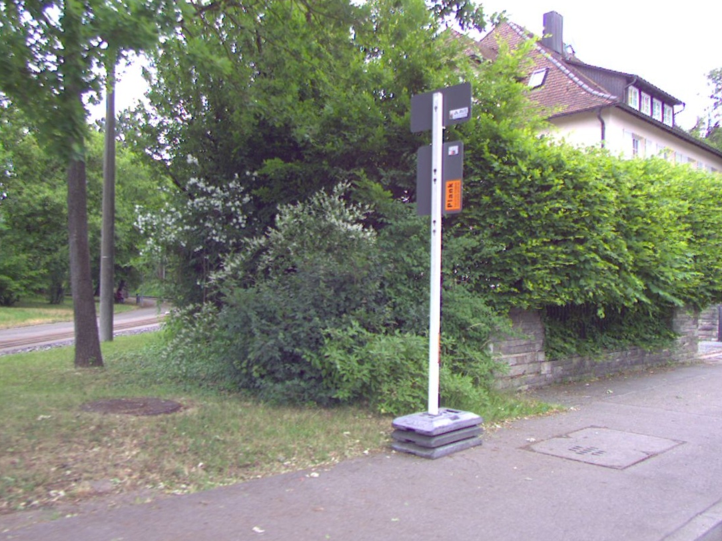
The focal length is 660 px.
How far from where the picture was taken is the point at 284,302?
318 inches

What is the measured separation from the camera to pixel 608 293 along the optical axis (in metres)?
10.2

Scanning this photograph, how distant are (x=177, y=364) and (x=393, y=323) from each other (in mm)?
3398

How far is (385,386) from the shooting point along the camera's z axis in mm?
6877

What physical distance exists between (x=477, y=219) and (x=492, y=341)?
1.52 metres

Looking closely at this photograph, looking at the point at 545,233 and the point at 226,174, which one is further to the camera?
the point at 226,174

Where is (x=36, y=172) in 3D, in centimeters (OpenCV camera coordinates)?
(-1688, -496, 3258)

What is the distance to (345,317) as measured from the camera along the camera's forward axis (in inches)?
300

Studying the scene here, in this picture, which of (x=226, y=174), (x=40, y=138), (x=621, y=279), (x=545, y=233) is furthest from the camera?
(x=226, y=174)

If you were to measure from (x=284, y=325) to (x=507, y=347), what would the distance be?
10.3ft

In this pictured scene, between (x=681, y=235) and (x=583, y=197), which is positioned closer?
(x=583, y=197)

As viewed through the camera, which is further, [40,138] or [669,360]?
[669,360]

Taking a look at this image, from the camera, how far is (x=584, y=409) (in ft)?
26.2

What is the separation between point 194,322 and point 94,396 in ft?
7.03

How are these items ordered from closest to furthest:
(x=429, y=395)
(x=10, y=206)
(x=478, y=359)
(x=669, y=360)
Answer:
(x=429, y=395) < (x=478, y=359) < (x=669, y=360) < (x=10, y=206)

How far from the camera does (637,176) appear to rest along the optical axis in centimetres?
1056

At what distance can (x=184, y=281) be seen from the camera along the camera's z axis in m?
12.0

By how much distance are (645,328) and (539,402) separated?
6.09m

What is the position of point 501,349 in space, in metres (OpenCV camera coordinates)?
(1.62, 0.90, 8.20)

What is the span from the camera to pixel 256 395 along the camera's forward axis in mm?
7650

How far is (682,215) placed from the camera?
12176mm

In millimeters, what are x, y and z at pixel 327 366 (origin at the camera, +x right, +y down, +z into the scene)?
(-390, 1048, 7451)

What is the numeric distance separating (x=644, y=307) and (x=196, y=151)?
890 centimetres
